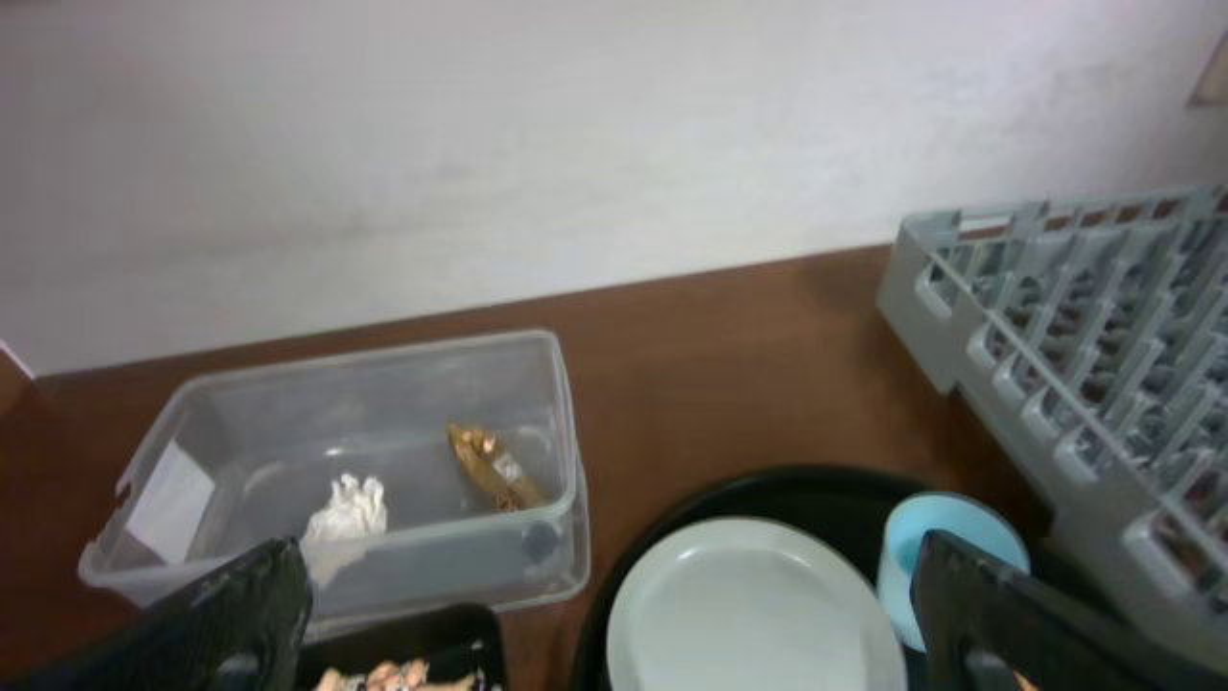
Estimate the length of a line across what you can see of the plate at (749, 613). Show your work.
Actual size ≈ 17.9 cm
Edge pixels: (614, 604), (877, 604)
Apparent size = 877 - 614 = 263 px
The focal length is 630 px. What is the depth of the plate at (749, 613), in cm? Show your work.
Distance from the camera = focal length × actual size / apparent size = 630 × 17.9 / 263 = 42.9 cm
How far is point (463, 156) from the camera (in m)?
0.630
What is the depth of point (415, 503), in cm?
52.4
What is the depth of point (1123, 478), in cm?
39.9
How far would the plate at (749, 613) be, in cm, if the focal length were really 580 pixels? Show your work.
Distance from the camera = focal length × actual size / apparent size = 580 × 17.9 / 263 = 39.5 cm
